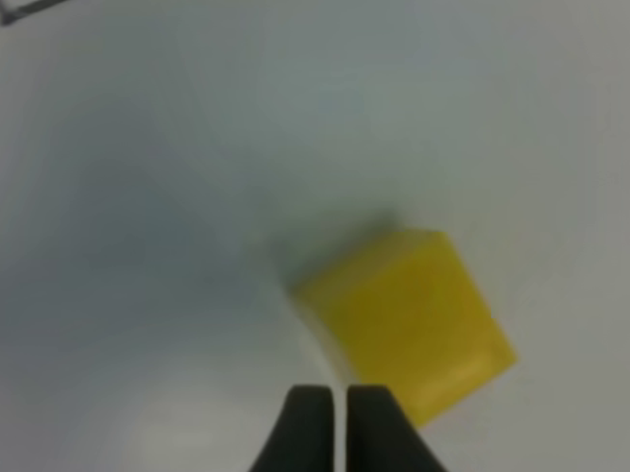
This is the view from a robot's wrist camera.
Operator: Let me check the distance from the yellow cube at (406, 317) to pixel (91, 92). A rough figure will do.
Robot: Close to 4 inches.
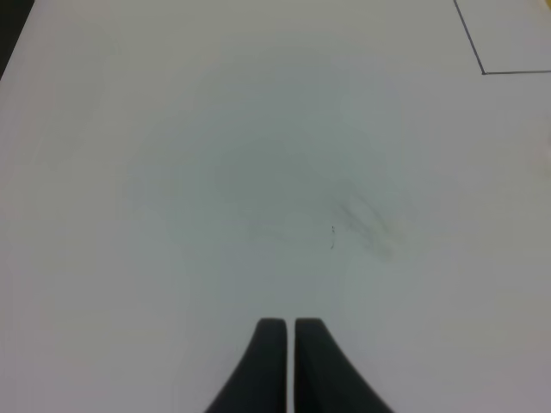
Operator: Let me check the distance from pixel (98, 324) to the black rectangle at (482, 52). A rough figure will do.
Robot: Close to 17 inches.
